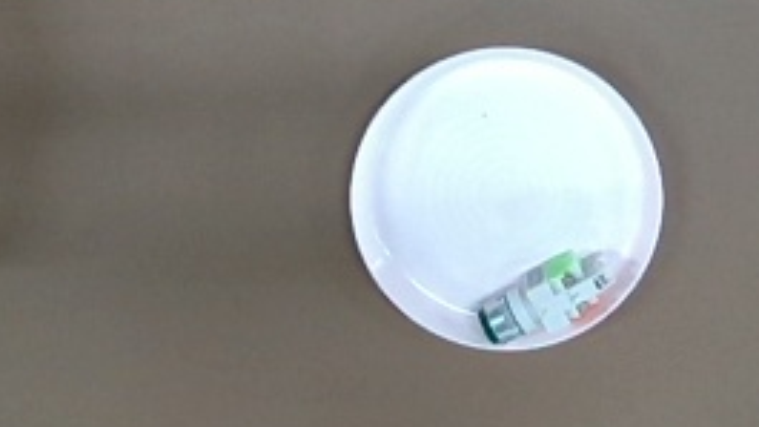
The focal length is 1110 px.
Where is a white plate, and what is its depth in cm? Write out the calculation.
Pixel: (502, 159)
Edges: (398, 90), (615, 307)
Size in the image = sqrt((615 - 398)^2 + (307 - 90)^2) = 307 px
True size: about 18.2 cm
Depth = focal length * true size / size in the image = 1110 * 18.2 / 307 = 65.8 cm
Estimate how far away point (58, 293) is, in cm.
69.3
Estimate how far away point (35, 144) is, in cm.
67.6
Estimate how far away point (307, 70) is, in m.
0.664
